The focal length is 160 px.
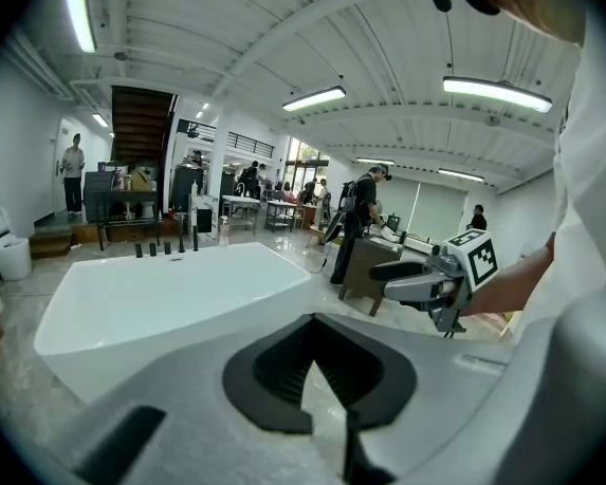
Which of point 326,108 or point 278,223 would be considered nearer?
point 326,108

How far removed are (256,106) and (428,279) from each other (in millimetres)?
4242

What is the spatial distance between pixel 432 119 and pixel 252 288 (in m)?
3.614

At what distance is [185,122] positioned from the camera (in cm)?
577.6

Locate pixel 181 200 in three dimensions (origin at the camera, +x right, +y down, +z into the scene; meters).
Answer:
(-2.433, -0.836, 2.707)

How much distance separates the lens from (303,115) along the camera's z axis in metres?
3.100

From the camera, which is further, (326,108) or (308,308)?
(326,108)

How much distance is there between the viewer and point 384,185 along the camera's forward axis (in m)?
5.383

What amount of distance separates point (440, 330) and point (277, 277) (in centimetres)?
93.7

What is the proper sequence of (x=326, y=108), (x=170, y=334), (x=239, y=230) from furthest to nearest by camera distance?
(x=239, y=230)
(x=326, y=108)
(x=170, y=334)

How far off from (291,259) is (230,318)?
212.1 centimetres

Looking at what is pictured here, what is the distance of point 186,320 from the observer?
0.533 metres

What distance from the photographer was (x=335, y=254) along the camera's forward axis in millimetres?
3439

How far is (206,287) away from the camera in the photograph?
780 mm

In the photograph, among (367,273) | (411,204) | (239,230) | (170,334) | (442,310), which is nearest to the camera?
(442,310)

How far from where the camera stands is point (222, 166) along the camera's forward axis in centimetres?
285.8

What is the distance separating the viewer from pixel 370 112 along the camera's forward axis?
2165mm

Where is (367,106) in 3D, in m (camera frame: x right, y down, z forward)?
(1.126, -2.404, 2.172)

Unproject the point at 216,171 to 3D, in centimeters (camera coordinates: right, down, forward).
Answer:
(-172.5, -140.1, 280.1)

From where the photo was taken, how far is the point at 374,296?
157.2 centimetres

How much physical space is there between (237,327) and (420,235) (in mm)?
6207

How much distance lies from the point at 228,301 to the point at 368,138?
15.286 feet
